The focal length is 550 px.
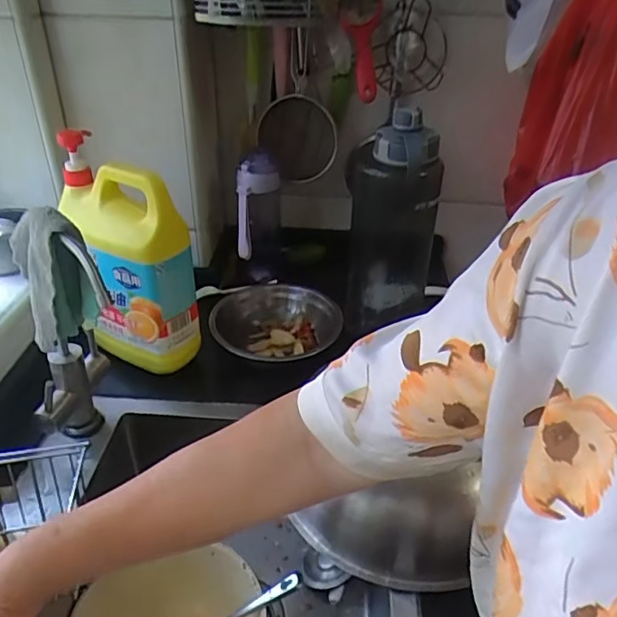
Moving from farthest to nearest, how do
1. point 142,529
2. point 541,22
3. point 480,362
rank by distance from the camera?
point 541,22 > point 142,529 > point 480,362

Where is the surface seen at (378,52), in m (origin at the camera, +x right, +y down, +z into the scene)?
(0.104, -0.382, 0.816)

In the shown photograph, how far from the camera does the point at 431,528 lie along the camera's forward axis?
1.649 ft

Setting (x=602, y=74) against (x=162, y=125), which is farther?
(x=162, y=125)

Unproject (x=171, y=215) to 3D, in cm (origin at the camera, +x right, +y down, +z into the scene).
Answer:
(-15.5, -10.5, 61.7)

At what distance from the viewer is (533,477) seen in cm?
27.7

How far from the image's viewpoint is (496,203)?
3.235ft

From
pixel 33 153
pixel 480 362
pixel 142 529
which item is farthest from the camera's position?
pixel 33 153

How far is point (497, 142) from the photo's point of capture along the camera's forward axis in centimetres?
91.0

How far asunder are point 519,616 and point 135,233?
52.1 centimetres

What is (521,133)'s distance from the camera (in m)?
0.824

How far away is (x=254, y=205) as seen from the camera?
89.5cm

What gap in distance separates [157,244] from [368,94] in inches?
16.45

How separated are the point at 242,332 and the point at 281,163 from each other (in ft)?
0.903

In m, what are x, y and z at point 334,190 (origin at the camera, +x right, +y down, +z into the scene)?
(0.047, -0.211, 0.981)

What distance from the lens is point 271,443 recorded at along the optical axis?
1.216 feet

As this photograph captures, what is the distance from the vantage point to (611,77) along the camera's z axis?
0.702 m

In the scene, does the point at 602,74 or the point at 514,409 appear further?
the point at 602,74

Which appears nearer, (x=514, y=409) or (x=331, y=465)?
(x=514, y=409)

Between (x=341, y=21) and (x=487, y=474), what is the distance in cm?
64.7

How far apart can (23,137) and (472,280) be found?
79.9cm

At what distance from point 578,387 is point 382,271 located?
61.6cm

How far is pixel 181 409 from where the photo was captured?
69.1 centimetres
